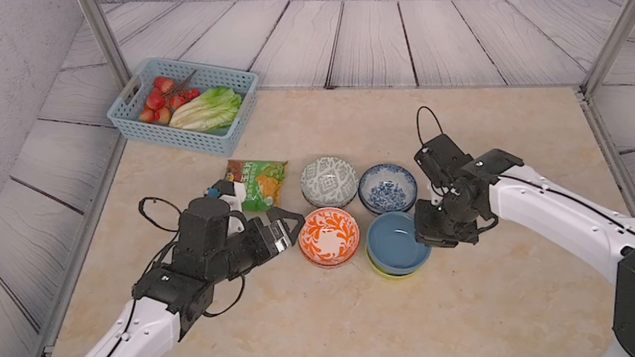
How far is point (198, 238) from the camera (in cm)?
62.5
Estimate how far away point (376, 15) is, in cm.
110.9
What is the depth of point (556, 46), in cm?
117.5
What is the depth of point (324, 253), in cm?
91.9
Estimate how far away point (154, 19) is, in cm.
112.1
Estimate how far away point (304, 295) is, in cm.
89.3
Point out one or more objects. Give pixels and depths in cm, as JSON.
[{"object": "green geometric pattern bowl", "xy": [328, 182], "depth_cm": 102.0}, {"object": "red strawberries", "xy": [166, 95], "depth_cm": 116.7}, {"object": "green lettuce", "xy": [215, 111], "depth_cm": 110.8}]
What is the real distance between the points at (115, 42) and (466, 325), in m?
0.979
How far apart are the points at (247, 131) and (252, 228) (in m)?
0.460
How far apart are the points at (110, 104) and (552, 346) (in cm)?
101.8
